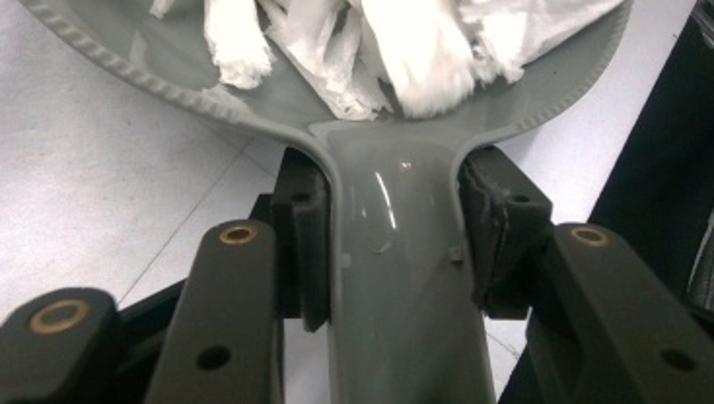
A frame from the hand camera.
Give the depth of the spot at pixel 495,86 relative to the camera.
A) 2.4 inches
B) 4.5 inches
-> B
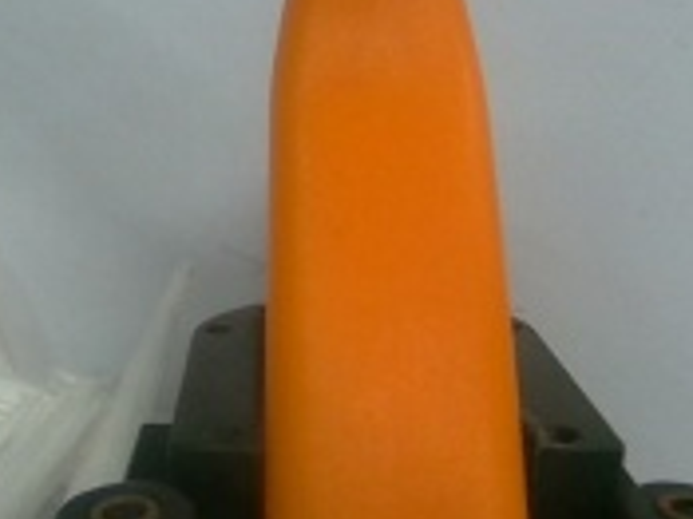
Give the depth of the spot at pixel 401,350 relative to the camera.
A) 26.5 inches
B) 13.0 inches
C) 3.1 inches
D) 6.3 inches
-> C
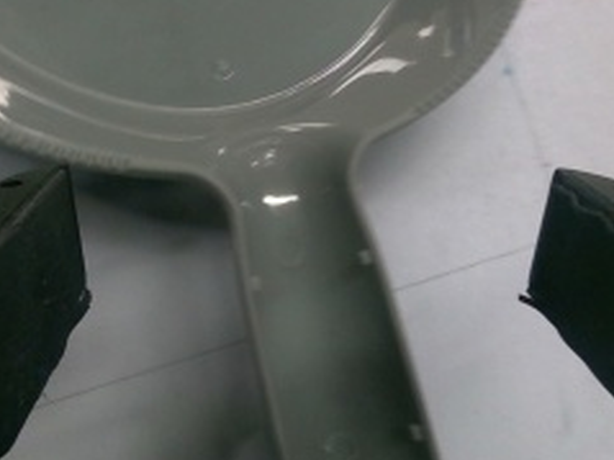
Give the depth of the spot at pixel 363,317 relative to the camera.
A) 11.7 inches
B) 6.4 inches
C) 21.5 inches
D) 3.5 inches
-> D
